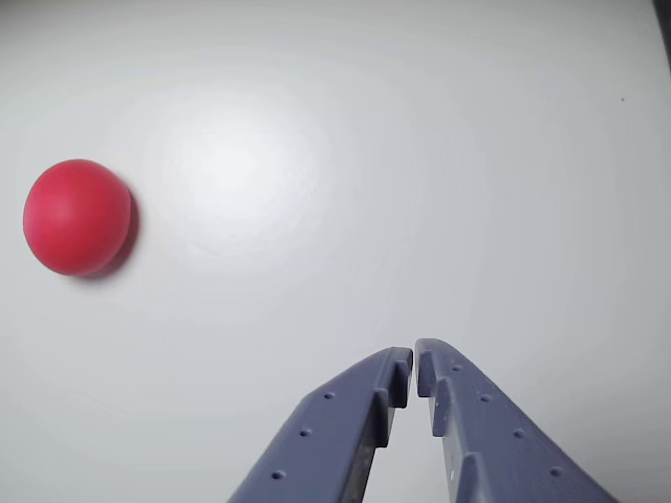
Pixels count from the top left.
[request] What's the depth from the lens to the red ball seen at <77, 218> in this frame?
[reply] The camera is 23.5 cm from the red ball seen at <77, 218>.
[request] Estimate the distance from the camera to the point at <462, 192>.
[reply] Estimated at 30.1 cm.
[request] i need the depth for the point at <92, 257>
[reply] The depth is 24.8 cm.
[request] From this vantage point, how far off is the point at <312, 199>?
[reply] 29.8 cm from the camera.
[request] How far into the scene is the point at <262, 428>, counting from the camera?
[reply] Roughly 28.7 cm from the viewpoint.
